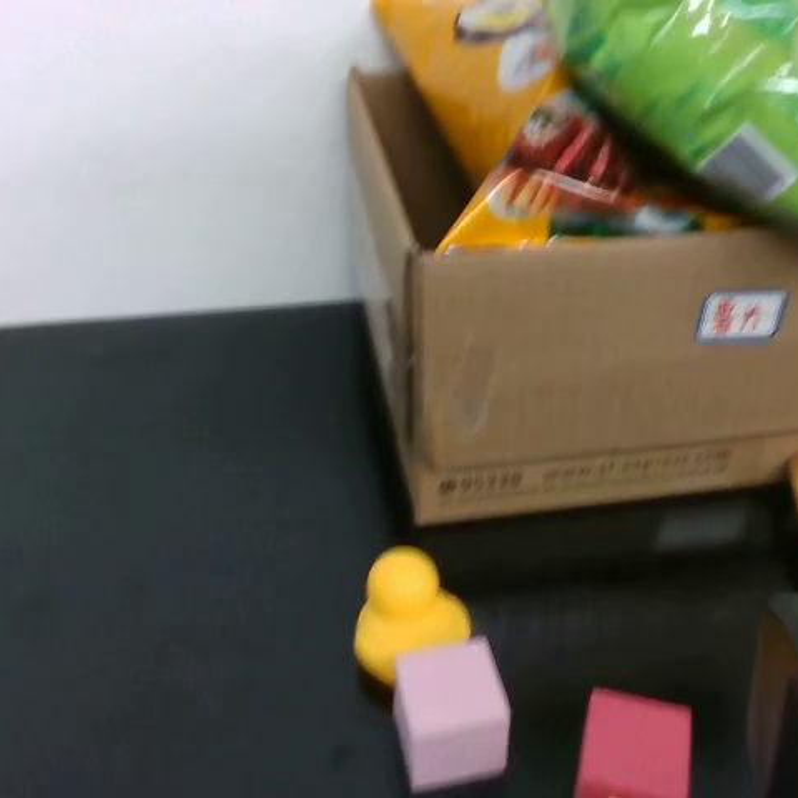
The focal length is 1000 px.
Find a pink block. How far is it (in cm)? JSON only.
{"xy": [451, 702], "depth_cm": 36.0}
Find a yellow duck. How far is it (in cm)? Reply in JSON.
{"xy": [406, 615], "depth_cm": 39.9}
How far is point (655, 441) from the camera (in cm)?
46.9
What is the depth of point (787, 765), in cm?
10.1
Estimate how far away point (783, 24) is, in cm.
35.8
